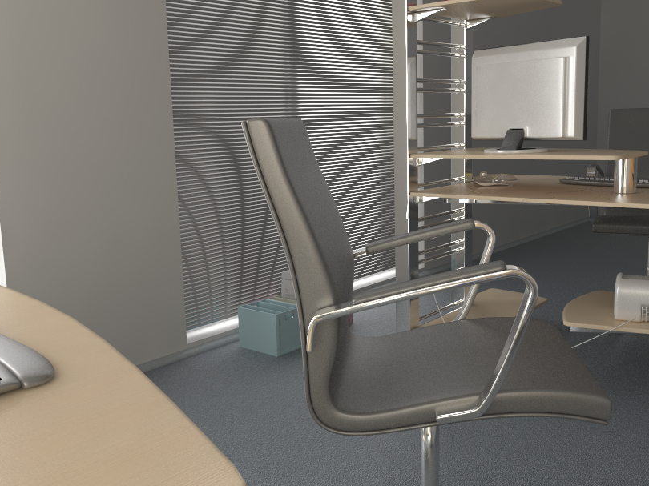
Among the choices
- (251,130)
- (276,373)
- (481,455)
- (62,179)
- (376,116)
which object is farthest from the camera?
(376,116)

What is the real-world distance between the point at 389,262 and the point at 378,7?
156cm

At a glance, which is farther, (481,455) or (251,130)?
(481,455)

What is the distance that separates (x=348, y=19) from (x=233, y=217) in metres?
1.38

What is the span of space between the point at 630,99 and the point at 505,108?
4.47m

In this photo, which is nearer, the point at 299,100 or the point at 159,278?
the point at 159,278

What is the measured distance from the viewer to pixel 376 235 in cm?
441

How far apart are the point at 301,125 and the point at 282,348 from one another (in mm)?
1727

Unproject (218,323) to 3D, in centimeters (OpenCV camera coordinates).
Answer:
(-53, 40, 355)

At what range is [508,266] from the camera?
48.6 inches

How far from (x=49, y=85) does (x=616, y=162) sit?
83.9 inches

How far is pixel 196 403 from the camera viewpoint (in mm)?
2671

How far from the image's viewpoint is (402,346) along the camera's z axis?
5.49 feet

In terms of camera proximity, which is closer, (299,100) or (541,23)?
(299,100)

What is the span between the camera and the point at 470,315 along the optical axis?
3252mm

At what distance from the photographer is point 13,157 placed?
2.53 metres

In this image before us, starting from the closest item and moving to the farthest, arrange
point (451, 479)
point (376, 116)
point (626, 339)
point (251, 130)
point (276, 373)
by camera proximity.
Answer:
point (251, 130), point (451, 479), point (276, 373), point (626, 339), point (376, 116)

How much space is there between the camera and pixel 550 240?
5.88 metres

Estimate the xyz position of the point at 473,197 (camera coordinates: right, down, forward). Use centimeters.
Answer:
(58, -18, 276)

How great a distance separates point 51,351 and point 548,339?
107 cm

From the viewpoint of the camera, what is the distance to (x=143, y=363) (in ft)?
10.0

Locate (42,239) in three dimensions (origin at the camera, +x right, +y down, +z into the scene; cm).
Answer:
(-106, -1, 265)

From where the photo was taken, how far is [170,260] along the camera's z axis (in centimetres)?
311
